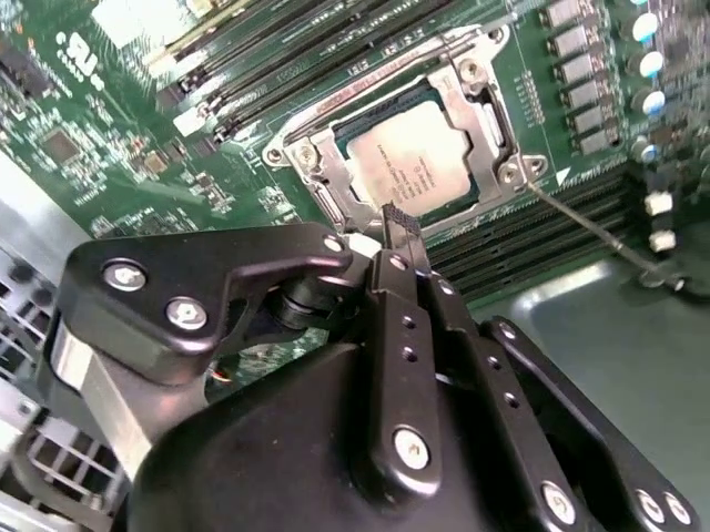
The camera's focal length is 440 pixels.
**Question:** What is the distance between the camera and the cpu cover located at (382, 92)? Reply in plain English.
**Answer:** Close to 0.164 m.

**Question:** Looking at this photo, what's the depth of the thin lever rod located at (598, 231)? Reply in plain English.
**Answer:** 0.197 m or so.

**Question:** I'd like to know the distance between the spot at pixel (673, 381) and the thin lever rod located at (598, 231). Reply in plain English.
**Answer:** Estimated: 0.069 m.

